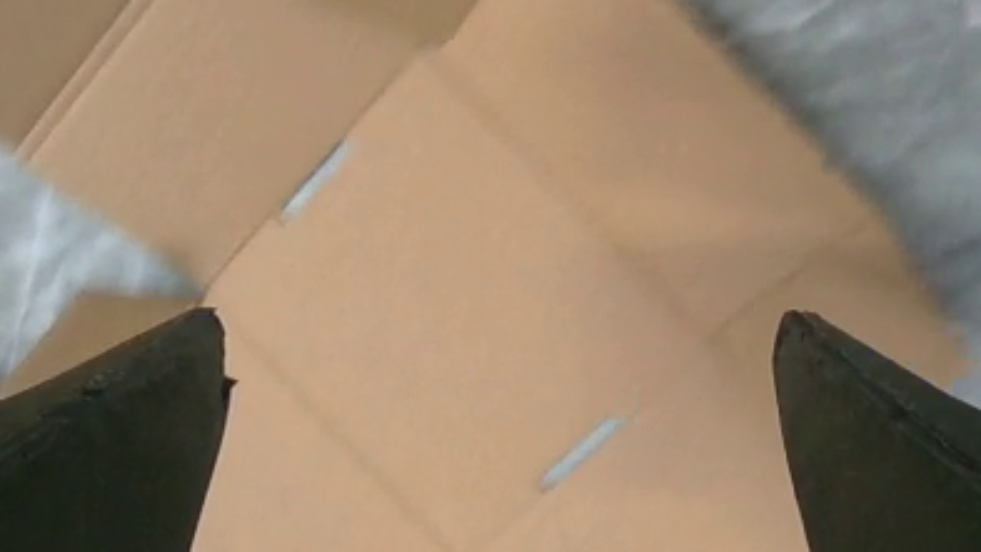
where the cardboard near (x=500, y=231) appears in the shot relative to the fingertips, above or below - Above.
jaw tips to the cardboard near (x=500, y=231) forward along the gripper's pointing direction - 0.086 m.
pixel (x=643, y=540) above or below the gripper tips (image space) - Below.
